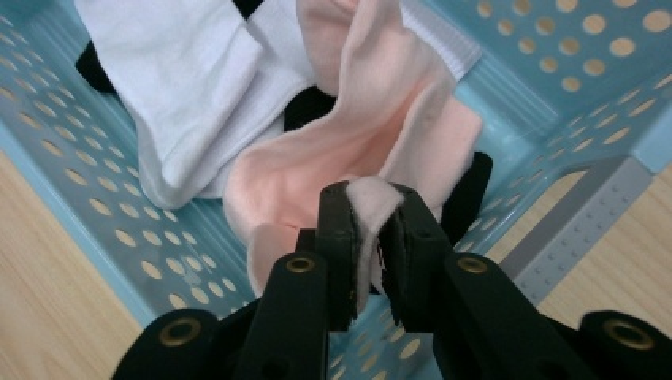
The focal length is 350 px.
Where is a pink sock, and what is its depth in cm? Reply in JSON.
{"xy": [398, 130], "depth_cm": 12.4}
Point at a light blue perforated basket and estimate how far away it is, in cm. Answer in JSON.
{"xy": [566, 87], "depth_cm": 17.8}
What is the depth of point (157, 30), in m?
0.197
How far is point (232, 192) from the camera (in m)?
0.136
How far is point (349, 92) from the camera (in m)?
0.117
